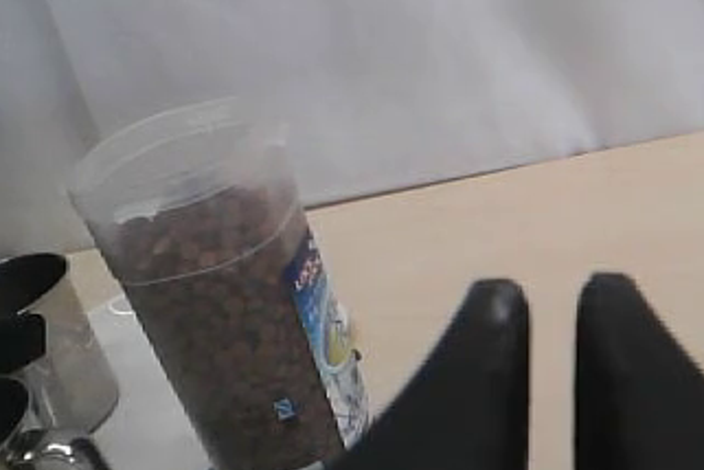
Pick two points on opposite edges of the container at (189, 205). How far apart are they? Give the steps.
True span ≈ 7.2 cm
Edge pixels: (152, 344), (318, 255)
Span in the image = √((318 - 152)² + (344 - 255)²) = 188 px
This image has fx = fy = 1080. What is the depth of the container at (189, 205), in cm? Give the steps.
Depth = focal length · true span / span in the image = 1080 · 7.2 / 188 = 41.4 cm
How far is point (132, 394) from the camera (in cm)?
58.6
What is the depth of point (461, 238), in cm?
65.8
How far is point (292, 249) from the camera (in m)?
0.43
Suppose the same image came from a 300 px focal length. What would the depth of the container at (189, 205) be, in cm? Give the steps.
Depth = focal length · true span / span in the image = 300 · 7.2 / 188 = 11.5 cm
